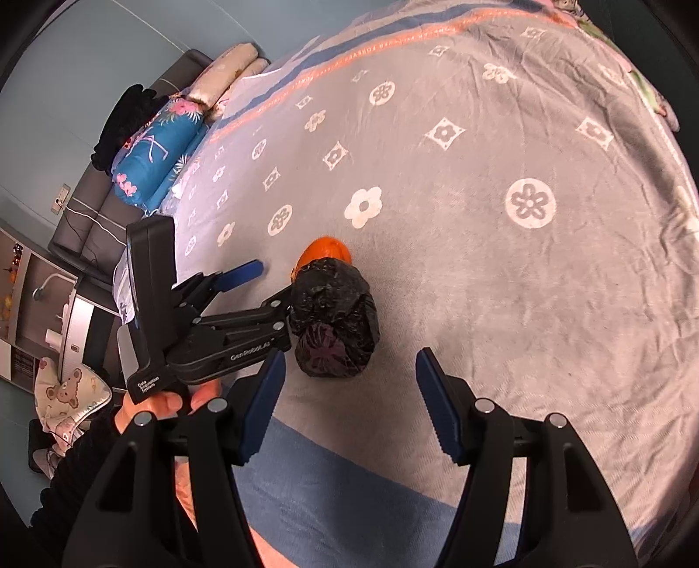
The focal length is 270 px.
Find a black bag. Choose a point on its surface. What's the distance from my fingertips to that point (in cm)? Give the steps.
Where the fingertips would meet: pixel (353, 358), depth ≈ 12.9 cm
Black bag: pixel (333, 326), depth ≈ 17.3 cm
Forward = object depth − fingertip depth = 17.3 − 12.9 = 4.4 cm
Right of the fingertips ≈ -1.3 cm
Down from the fingertips ≈ -0.9 cm
Distance = √(forward² + right² + down²) = √(4.4² + (-1.3)² + (-0.9)²) = 4.7 cm
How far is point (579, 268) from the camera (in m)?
0.130
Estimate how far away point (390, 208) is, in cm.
24.3
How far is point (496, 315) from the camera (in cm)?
15.8
